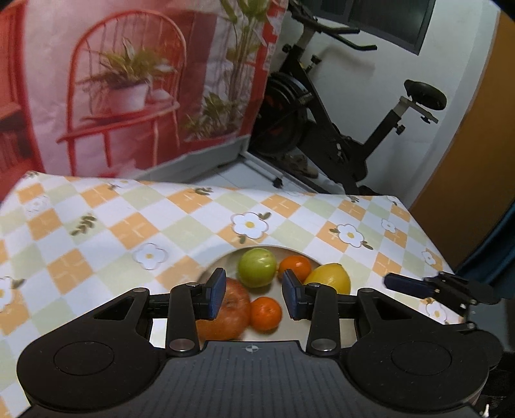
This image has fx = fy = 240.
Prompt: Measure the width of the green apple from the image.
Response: Approx. 4.4 centimetres.

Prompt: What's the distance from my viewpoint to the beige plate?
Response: Approx. 25.1 centimetres.

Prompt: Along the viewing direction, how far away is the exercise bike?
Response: Approx. 124.0 centimetres.

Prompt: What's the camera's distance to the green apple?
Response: Approx. 26.2 centimetres.

